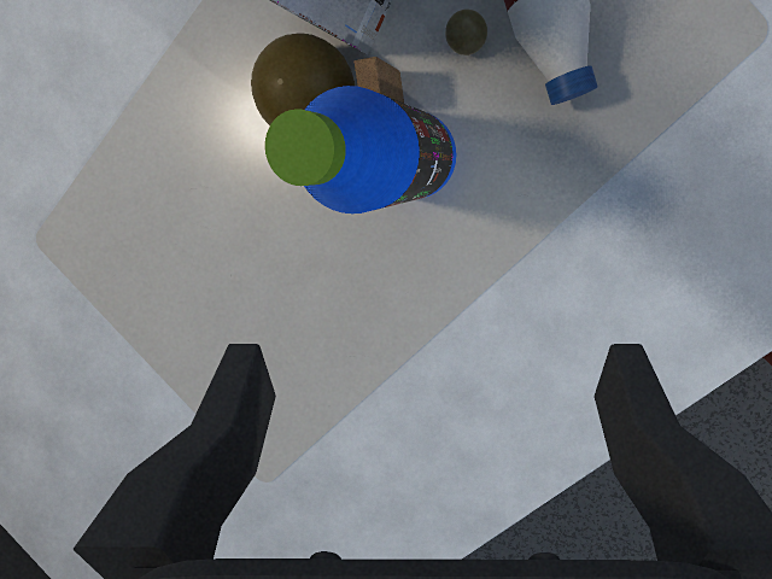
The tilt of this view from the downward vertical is 21 degrees.
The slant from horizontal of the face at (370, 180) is 65 degrees.
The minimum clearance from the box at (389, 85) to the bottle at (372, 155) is 0.6cm.
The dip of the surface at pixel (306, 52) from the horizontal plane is 44 degrees.
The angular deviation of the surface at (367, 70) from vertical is 90 degrees.
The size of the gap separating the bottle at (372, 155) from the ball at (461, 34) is 4.3cm.
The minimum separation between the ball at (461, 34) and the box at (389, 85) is 3.9cm.
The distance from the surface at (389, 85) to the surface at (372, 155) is 13.4cm.
